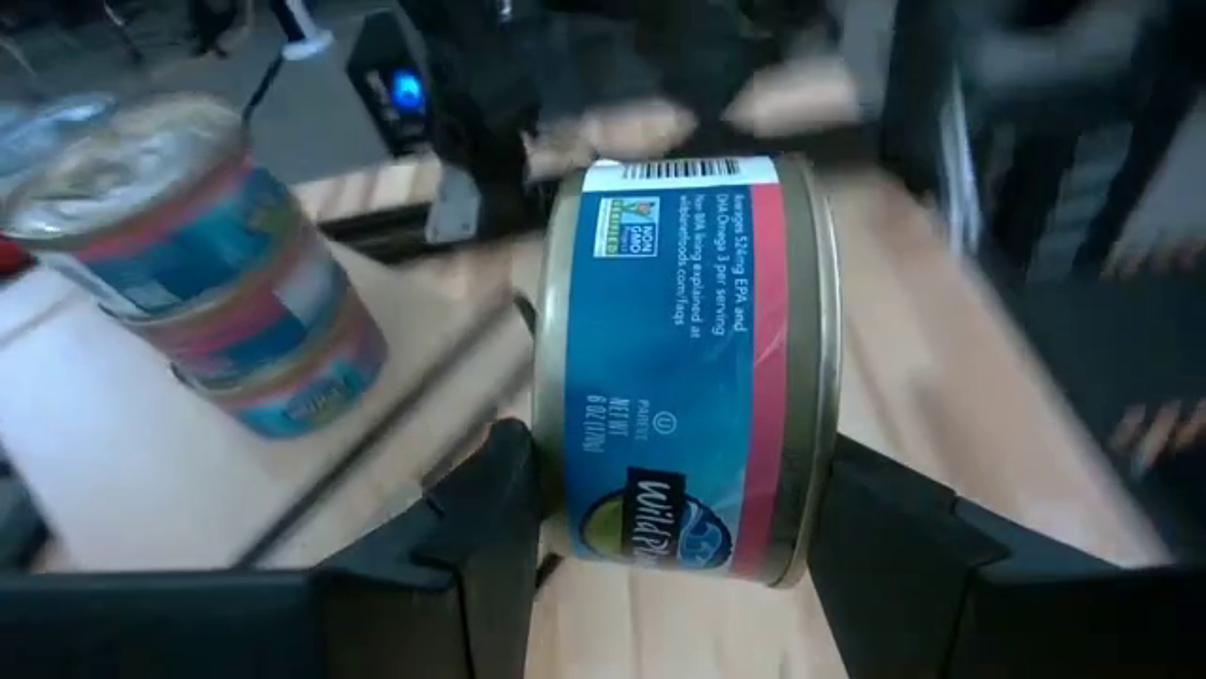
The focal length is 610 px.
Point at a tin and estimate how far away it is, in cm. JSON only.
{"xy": [684, 395], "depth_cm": 8.6}
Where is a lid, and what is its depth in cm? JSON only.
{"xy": [164, 138], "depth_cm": 21.8}
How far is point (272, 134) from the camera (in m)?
2.687
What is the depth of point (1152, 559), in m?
0.311
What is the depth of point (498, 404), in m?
0.275
